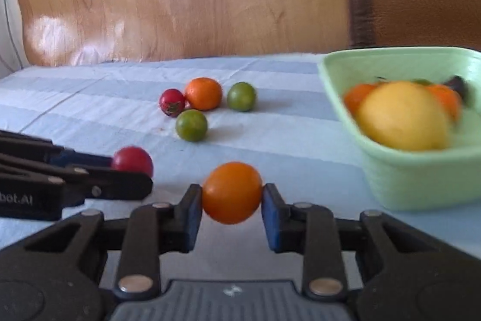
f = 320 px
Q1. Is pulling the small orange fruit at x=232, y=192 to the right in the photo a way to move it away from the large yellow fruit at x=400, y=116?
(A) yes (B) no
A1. B

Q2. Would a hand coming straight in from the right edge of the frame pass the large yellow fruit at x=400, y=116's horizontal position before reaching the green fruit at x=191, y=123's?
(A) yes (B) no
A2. A

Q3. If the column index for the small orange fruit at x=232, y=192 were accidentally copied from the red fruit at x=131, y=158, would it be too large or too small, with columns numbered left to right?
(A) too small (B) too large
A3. A

